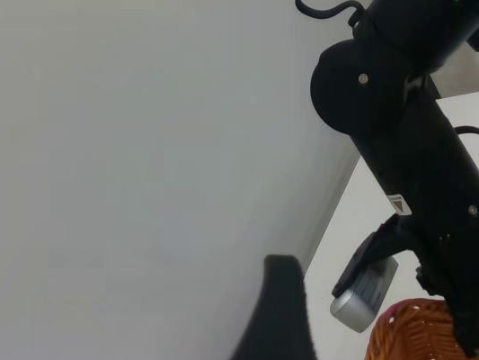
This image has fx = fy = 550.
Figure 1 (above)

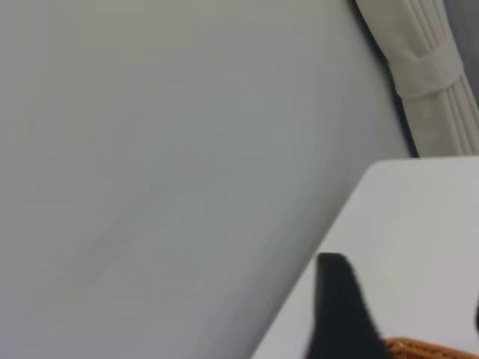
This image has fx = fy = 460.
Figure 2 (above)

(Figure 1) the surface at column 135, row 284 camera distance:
69 cm
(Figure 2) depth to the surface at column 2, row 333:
31 cm
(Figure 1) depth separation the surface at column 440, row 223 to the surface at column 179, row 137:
37 cm
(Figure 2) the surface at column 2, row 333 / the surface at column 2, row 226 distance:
7 cm
